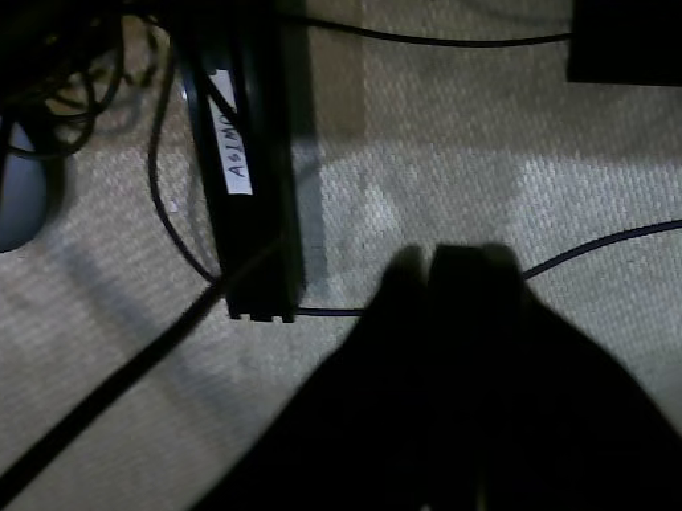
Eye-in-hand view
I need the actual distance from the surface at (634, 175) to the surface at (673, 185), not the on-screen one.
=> 3.4 cm
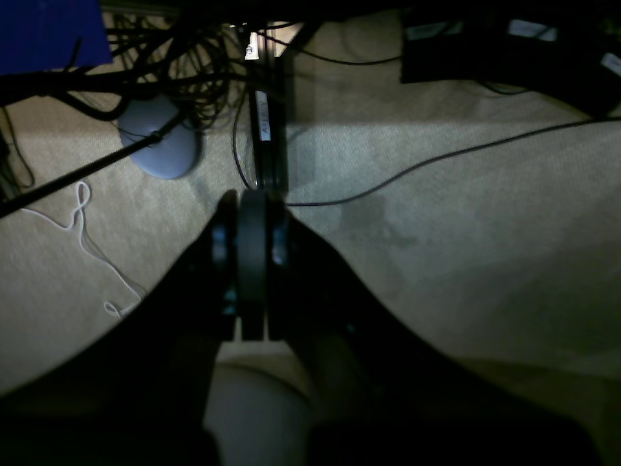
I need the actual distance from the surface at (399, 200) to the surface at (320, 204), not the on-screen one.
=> 17.4 cm
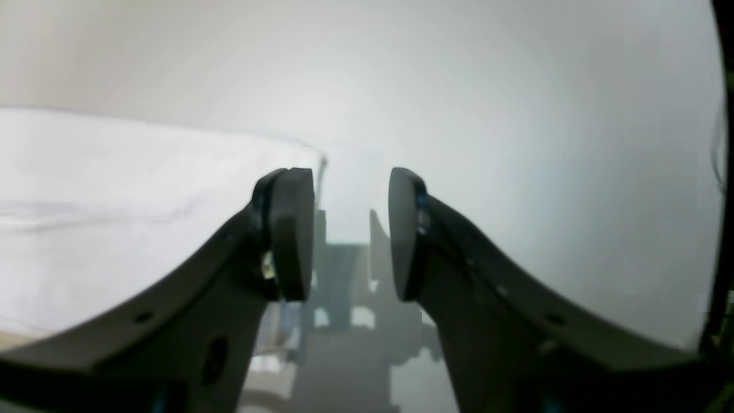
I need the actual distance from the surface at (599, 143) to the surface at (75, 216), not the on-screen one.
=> 35.6 cm
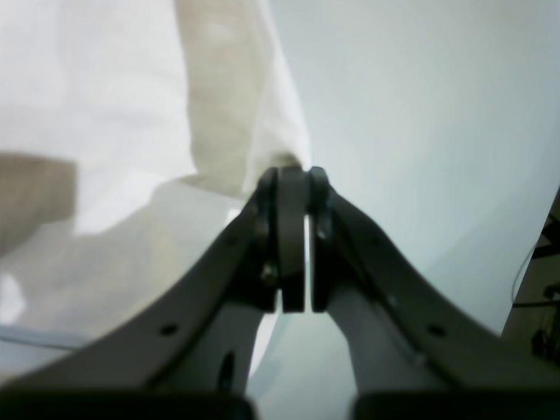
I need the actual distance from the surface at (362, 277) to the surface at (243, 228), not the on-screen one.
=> 3.4 cm
